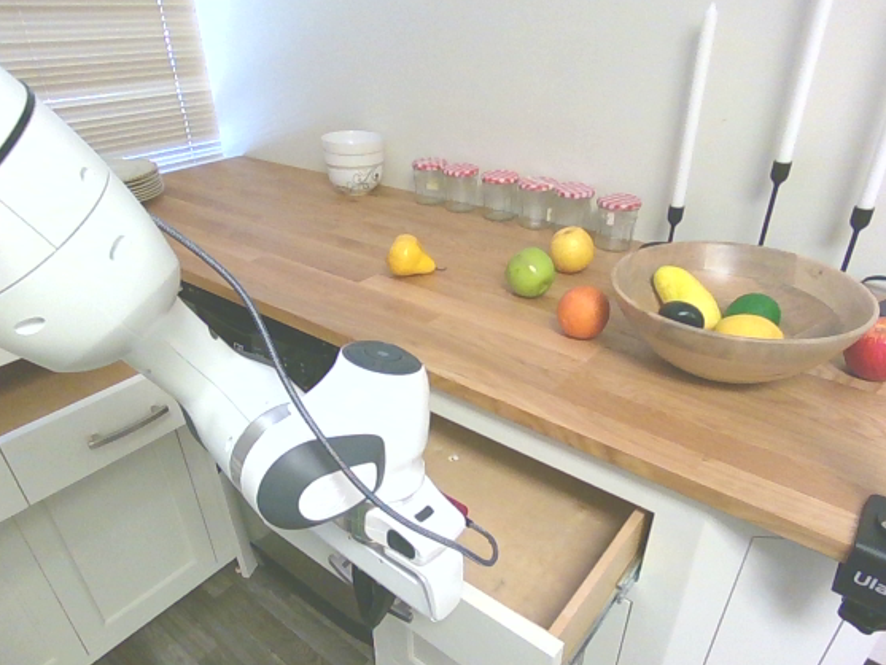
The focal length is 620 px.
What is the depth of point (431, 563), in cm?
55.4
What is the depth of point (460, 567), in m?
0.57
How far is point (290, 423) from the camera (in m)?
0.47
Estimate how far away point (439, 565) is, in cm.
55.7
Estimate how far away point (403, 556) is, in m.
0.56
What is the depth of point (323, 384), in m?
0.50
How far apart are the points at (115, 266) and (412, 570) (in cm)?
39.0
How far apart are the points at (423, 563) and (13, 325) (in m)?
0.36
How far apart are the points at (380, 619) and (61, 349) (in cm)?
47.0
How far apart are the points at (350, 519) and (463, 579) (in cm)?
12.1
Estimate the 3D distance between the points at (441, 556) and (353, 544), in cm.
11.6
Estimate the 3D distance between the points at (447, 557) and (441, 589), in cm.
2.8
